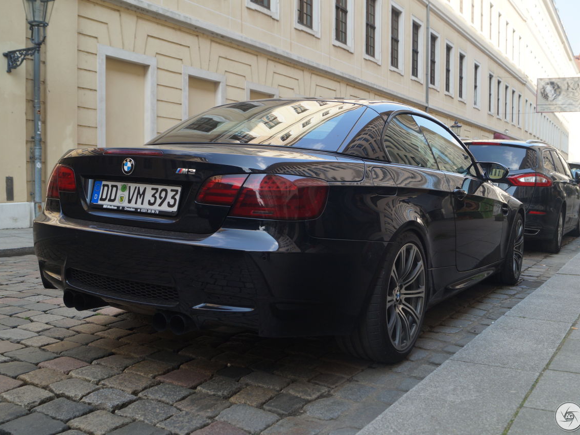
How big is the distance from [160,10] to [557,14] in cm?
6604

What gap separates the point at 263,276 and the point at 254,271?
47 mm

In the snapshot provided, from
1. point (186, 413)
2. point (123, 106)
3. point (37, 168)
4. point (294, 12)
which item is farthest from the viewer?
point (294, 12)

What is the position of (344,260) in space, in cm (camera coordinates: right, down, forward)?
(26, 20, 303)

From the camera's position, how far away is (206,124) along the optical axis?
3955 millimetres

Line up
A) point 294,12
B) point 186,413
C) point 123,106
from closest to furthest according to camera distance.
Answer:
point 186,413, point 123,106, point 294,12

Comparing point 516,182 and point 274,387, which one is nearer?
point 274,387

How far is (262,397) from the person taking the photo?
2.99 meters

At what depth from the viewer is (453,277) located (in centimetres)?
434

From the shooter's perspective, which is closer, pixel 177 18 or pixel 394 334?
pixel 394 334

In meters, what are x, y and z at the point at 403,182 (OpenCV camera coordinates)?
(0.64, -0.20, 3.60)

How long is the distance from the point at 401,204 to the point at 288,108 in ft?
3.14

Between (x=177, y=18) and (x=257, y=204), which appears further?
(x=177, y=18)

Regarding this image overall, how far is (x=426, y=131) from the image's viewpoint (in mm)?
4473

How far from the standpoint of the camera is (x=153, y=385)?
10.2 ft

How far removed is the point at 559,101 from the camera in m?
35.1

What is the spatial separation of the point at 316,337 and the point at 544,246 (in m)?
6.05

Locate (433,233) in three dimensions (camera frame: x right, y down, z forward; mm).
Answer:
(884, 96, 3918)

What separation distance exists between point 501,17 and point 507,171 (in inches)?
1591

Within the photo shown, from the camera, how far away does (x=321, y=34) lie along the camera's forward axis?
1933 cm

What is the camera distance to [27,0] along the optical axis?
413 inches

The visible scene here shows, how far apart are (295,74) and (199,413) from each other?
16.0 metres

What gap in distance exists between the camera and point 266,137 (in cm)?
350
